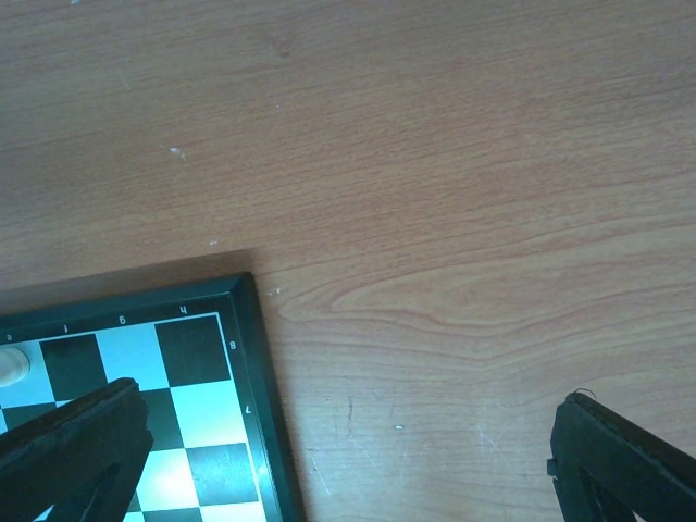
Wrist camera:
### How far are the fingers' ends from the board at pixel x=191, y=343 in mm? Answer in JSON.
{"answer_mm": 126}

